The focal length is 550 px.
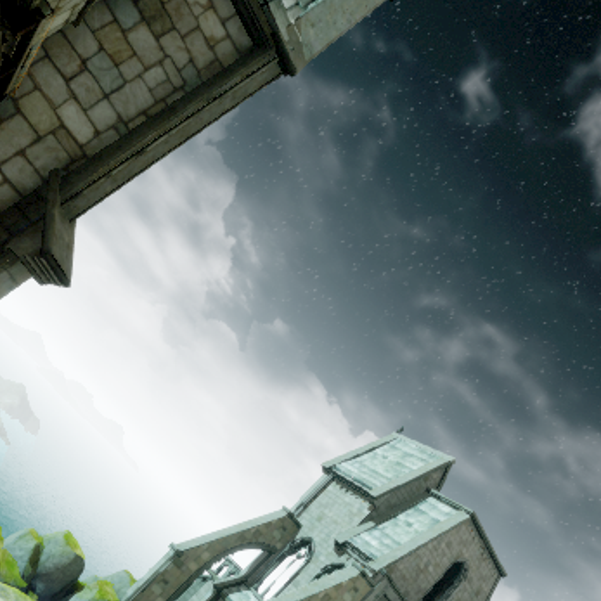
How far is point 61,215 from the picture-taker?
9212 millimetres

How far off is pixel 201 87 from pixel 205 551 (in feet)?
82.7

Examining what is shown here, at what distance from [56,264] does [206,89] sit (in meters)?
4.10

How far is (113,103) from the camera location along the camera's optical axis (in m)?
9.75

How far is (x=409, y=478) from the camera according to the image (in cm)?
3124

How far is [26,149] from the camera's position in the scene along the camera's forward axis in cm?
910

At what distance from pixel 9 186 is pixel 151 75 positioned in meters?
2.99

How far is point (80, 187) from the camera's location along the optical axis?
942 centimetres

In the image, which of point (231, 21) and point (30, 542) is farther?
point (30, 542)

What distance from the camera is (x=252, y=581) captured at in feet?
97.9

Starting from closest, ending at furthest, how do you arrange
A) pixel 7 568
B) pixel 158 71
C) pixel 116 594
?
pixel 158 71
pixel 7 568
pixel 116 594

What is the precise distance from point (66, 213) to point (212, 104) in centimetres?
319

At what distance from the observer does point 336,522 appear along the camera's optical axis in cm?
3058

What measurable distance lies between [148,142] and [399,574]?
25.2 metres

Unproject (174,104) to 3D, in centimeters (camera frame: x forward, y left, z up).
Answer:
(1024, 217, 321)

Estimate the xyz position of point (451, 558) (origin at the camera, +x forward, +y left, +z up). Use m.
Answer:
(29.03, -8.47, -14.59)

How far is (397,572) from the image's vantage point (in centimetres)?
2688

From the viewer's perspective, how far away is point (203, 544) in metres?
28.3

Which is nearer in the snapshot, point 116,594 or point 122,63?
point 122,63

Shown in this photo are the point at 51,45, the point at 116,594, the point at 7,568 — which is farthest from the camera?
the point at 116,594

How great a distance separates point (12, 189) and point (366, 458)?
29822mm

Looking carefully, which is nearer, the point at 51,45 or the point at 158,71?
the point at 51,45

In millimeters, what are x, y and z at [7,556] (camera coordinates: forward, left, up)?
(23435, 13230, -11658)
